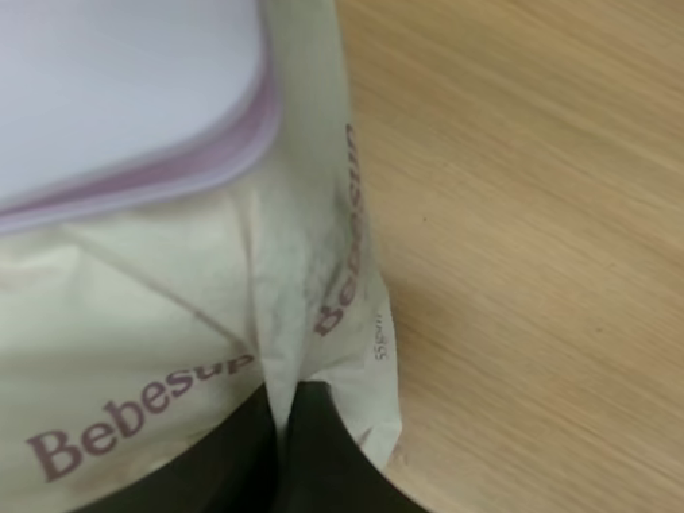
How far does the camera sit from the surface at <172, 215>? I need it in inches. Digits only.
3.5
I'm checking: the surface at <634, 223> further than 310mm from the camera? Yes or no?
No
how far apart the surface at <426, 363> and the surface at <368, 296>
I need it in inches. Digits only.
1.7
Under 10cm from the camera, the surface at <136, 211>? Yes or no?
Yes
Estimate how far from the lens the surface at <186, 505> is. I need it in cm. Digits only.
6.3
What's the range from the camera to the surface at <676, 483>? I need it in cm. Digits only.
16.0
